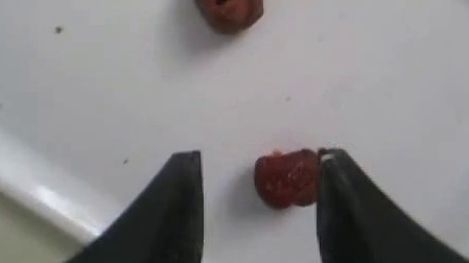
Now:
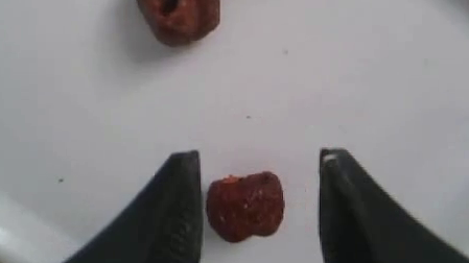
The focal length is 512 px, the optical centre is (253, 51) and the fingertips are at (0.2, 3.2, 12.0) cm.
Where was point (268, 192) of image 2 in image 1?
[308, 163]
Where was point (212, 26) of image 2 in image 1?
[258, 16]
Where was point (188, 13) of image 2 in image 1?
[238, 2]
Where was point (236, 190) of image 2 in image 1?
[281, 162]
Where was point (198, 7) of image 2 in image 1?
out of view
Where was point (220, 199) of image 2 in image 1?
[267, 170]
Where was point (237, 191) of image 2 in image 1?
[282, 162]
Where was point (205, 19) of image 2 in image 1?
[251, 9]
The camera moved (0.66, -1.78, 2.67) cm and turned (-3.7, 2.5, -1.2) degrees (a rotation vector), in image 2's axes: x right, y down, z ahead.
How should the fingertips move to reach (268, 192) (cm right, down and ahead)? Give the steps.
Same point in image 1: (308, 163)
Lens distortion: small
Without the rotation = (308, 163) rotated by (3.7, -2.5, 1.2) degrees = (283, 129)
Parallax in y = 129 − 192 = -63 px
Pixels from centre = 129 − 51 = 78 px
Depth = (focal length × move down − pixels from centre × move ahead) / parallax = (512 × (-1.78) − 78 × 2.67) / (-63) = (-911.36 − 208.26) / (-63) = -1119.62 / (-63) = 17.8 cm
Right of the camera = (x − centre x) × depth / focal length = (268 − 253) × 17.8 / 512 = 0.5 cm
Down from the camera = (y − centre y) × depth / focal length = (192 − 51) × 17.8 / 512 = 4.9 cm
Offset = (right, down, depth) − fingertips = (0.5, 4.9, 17.8) − (0.2, 3.2, 12.0) = (0.3, 1.7, 5.8) cm
Would the fingertips close on that exact spot? no
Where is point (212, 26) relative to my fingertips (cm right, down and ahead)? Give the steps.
Same point in image 1: (258, 16)
Lens distortion: small
Without the rotation = (258, 16) rotated by (3.7, -2.5, 1.2) degrees = (237, -18)
Parallax in y = -18 − 26 = -44 px
Pixels from centre = -18 − 51 = -69 px
Depth = (focal length × move down − pixels from centre × move ahead) / parallax = (512 × (-1.78) − (-69) × 2.67) / (-44) = (-911.36 − (-184.23)) / (-44) = -727.13 / (-44) = 16.5 cm
Right of the camera = (x − centre x) × depth / focal length = (212 − 253) × 16.5 / 512 = -1.3 cm
Down from the camera = (y − centre y) × depth / focal length = (26 − 51) × 16.5 / 512 = -0.8 cm
Offset = (right, down, depth) − fingertips = (-1.3, -0.8, 16.5) − (0.2, 3.2, 12.0) = (-1.5, -4.0, 4.5) cm
Would the fingertips close on that exact spot? no
